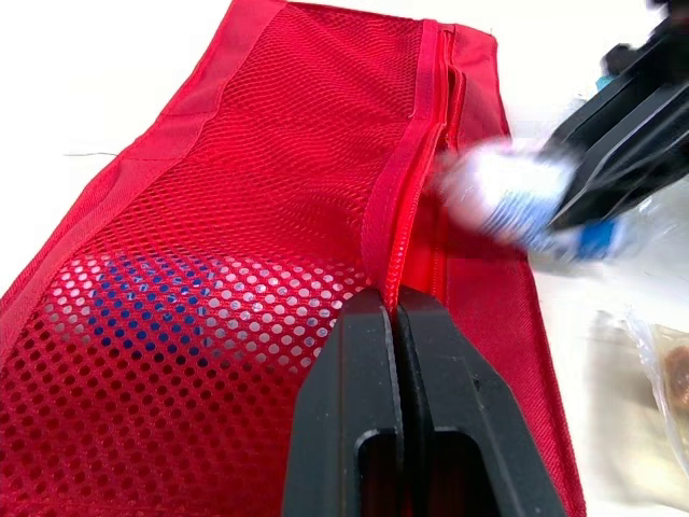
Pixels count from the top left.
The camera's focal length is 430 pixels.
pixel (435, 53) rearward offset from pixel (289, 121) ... 5cm
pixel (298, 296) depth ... 11cm
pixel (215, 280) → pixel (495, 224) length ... 9cm
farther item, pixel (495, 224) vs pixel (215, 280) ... Pixel (495, 224)
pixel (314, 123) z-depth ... 18cm
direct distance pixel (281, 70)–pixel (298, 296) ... 13cm
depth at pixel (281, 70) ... 20cm
